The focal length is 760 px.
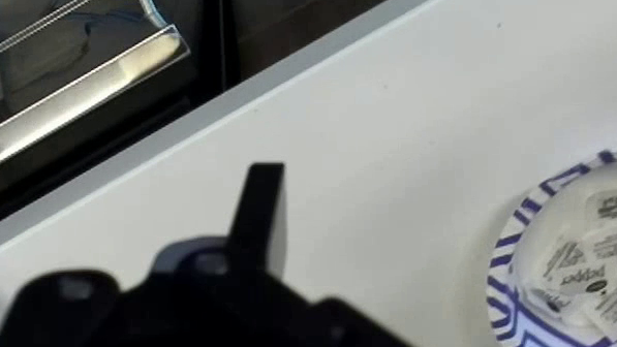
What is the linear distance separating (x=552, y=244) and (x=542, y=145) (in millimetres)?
57

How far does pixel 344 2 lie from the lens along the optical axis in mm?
495

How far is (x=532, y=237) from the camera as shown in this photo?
40.5 cm

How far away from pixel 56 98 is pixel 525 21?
24.7 cm

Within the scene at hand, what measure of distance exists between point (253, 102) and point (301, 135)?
0.03m

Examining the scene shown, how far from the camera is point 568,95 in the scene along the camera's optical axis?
1.250 ft

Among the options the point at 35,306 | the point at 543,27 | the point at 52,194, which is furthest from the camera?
the point at 52,194

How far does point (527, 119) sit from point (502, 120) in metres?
0.01

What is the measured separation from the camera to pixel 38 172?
17.09 inches

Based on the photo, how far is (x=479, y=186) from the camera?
393mm

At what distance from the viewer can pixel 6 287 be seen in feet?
1.26

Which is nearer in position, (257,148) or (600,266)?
(257,148)

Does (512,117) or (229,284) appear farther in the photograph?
(512,117)

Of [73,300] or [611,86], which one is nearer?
[73,300]

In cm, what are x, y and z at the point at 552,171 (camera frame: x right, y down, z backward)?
(12.9, -0.1, -39.6)

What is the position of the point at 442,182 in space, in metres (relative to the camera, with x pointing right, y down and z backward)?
(0.070, 0.004, -0.391)

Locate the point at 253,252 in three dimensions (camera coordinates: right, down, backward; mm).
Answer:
(-9, 13, -125)

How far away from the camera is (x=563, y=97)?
381 mm

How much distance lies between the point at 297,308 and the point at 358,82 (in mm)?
274

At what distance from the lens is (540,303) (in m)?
0.41

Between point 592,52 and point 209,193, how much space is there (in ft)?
0.67

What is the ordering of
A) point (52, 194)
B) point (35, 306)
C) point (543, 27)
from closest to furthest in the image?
point (35, 306) → point (543, 27) → point (52, 194)

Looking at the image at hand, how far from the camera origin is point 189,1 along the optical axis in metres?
0.55
